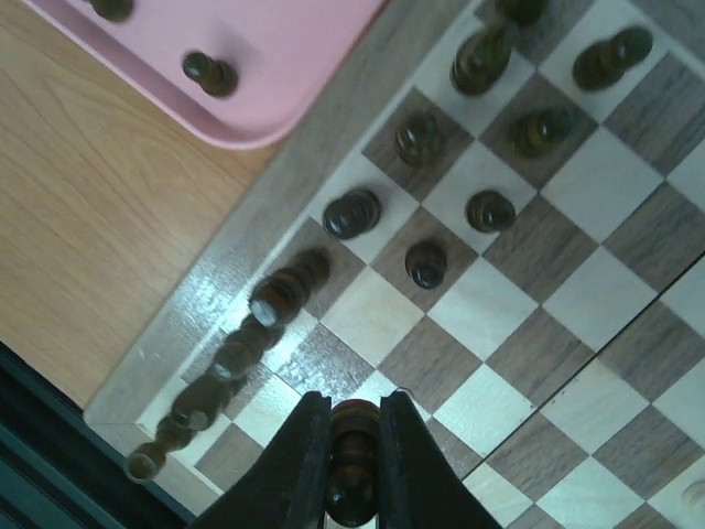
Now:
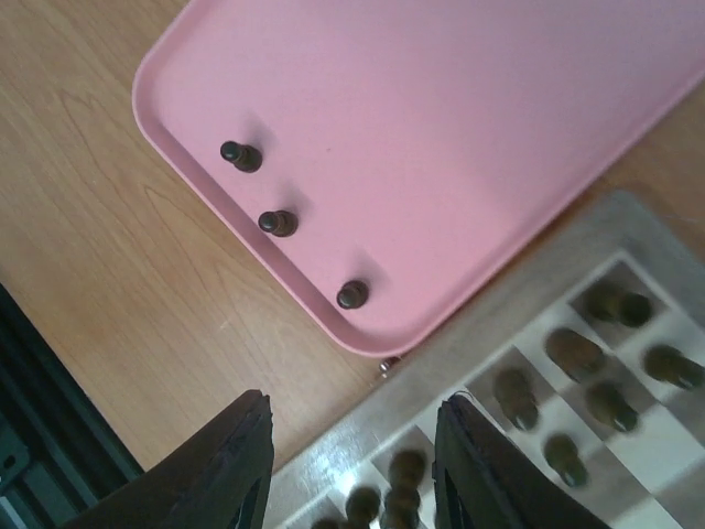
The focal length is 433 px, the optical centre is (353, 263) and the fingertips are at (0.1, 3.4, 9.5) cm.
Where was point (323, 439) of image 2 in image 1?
[200, 260]
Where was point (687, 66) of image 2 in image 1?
out of view
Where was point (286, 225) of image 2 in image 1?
[120, 5]
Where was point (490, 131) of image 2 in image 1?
out of view
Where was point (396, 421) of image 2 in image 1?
[285, 216]
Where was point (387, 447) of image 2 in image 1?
[279, 252]
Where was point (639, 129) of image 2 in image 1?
out of view
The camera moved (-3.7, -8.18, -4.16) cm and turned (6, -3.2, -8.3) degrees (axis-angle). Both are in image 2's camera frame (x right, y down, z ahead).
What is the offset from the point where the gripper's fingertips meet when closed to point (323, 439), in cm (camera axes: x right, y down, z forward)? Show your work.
In image 1: (200, 260)
Lens distortion: small
Corrected for the turn = (200, 260) rotated by (-6, 3.2, 8.3) degrees = (225, 285)
Disparity in y = 285 − 439 = -154 px
Pixels from centre = 285 − 263 = 22 px
Depth = (focal length × move down − pixels from centre × move ahead) / disparity = (433 × (-8.18) − 22 × (-4.16)) / (-154) = (-3541.94 − (-91.52)) / (-154) = -3450.42 / (-154) = 22.4 cm
Right of the camera = (x − centre x) × depth / focal length = (323 − 353) × 22.4 / 433 = -1.6 cm
Down from the camera = (y − centre y) × depth / focal length = (439 − 263) × 22.4 / 433 = 9.1 cm
From the fingertips = (right, down, depth) − fingertips = (-1.6, 9.1, 22.4) − (0.1, 3.4, 9.5) = (-1.7, 5.7, 12.9) cm
Would the fingertips close on that exact spot? no
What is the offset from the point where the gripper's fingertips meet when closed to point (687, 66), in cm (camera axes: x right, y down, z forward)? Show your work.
In image 1: out of view, so can't triangulate
Depth ≈ 20.2 cm
Right of the camera ≈ 15.8 cm
Down from the camera ≈ -9.3 cm
From the fingertips = (right, down, depth) − fingertips = (15.8, -9.3, 20.2) − (0.1, 3.4, 9.5) = (15.7, -12.7, 10.7) cm
Would the fingertips close on that exact spot? no
